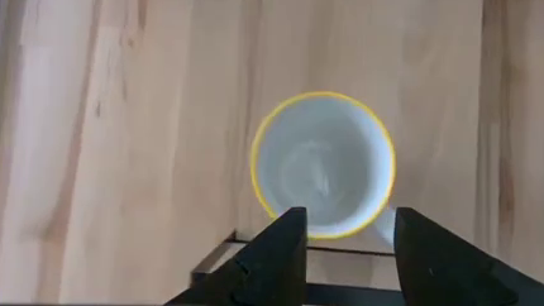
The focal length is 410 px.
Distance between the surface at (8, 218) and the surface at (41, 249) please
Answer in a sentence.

The distance of the surface at (8, 218) from the surface at (41, 249) is about 42 millimetres.

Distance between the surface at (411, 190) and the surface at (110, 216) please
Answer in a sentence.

The distance of the surface at (411, 190) from the surface at (110, 216) is about 266 millimetres.

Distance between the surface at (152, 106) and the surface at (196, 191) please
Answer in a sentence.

The distance of the surface at (152, 106) from the surface at (196, 191) is about 90 millimetres.

